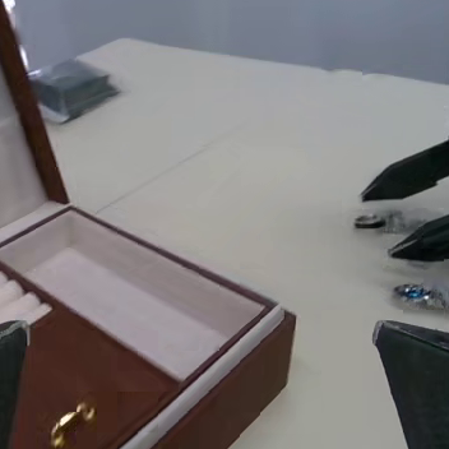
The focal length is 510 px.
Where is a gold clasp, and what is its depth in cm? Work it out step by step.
Pixel: (86, 413)
Opposite edges: (51, 442), (90, 406)
Apparent size = sqrt((90 - 51)**2 + (442 - 406)**2) = 53 px
Real size ~ 2.0 cm
Depth = focal length * real size / apparent size = 510 * 2.0 / 53 = 19.2 cm
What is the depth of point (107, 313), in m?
0.281
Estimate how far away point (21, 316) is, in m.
0.256
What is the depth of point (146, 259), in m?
0.289
